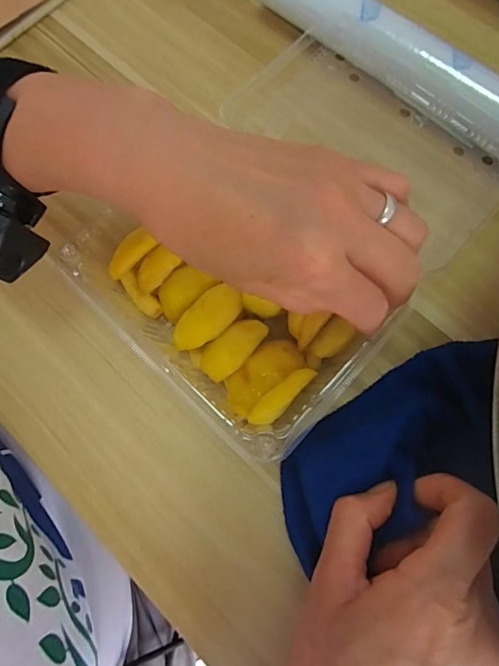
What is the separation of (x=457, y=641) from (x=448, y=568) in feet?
0.075

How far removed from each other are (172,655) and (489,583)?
29.1 centimetres

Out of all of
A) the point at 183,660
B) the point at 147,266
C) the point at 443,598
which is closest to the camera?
the point at 443,598

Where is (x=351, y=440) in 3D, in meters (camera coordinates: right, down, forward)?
(0.056, 0.057, 0.242)

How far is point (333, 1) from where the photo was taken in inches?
11.28

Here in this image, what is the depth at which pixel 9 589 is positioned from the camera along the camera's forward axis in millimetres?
213

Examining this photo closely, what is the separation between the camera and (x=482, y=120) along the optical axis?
0.274 metres

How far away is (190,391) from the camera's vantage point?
0.280 meters

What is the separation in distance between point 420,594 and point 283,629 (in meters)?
0.099

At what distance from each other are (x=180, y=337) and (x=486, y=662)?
20.0cm

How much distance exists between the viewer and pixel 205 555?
0.261 metres

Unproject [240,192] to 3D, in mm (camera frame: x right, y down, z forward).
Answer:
(-3, -56, 165)

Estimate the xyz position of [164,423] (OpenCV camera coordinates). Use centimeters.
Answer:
(-5.3, 5.4, 27.6)

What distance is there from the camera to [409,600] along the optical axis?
0.573ft

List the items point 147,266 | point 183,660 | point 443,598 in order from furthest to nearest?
point 183,660 → point 147,266 → point 443,598

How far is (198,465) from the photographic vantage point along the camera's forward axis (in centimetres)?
27.1

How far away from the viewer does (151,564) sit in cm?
26.1

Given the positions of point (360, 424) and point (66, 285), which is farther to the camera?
point (66, 285)

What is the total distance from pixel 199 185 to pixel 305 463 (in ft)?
0.519

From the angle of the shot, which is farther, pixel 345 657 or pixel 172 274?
pixel 172 274

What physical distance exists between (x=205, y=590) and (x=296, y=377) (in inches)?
5.09

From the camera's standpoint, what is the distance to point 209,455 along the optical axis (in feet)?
0.893
